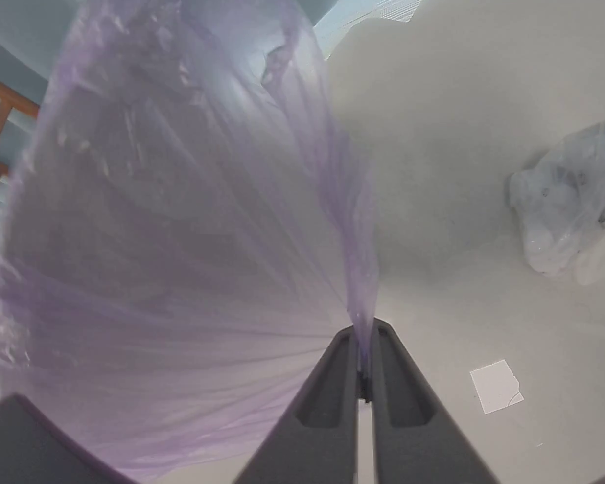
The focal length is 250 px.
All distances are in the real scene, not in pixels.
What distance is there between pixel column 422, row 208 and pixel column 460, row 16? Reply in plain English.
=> roughly 12.8 inches
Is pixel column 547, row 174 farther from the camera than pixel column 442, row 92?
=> nope
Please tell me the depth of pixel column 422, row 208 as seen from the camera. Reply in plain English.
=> Looks like 8.9 inches.
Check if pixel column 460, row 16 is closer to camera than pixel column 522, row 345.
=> nope
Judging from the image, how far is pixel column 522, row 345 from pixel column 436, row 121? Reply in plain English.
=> Best guess: 9.4 inches.
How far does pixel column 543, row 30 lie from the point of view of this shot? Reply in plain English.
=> Around 6.3 inches.
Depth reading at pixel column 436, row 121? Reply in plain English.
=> I'd say 9.2 inches.
